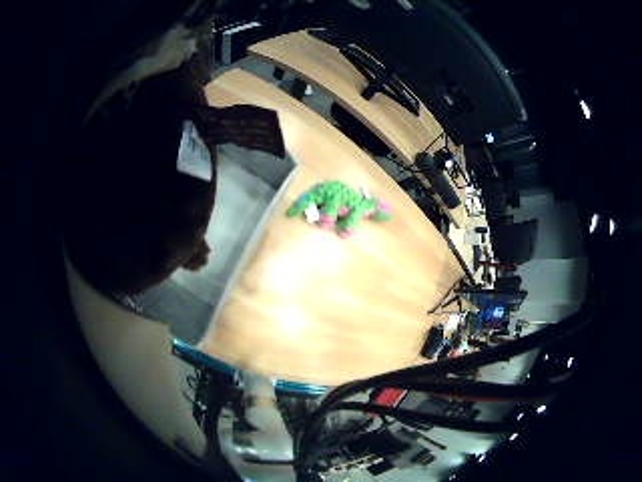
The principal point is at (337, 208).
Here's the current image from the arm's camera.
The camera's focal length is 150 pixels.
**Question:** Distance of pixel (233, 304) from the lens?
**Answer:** About 28.3 cm from the camera.

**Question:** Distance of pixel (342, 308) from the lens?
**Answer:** About 39.9 cm from the camera.

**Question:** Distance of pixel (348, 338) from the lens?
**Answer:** About 39.7 cm from the camera.

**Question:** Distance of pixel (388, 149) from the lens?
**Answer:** About 87.3 cm from the camera.

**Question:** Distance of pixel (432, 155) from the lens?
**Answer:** About 56.7 cm from the camera.

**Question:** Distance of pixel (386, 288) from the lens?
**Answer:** About 47.2 cm from the camera.

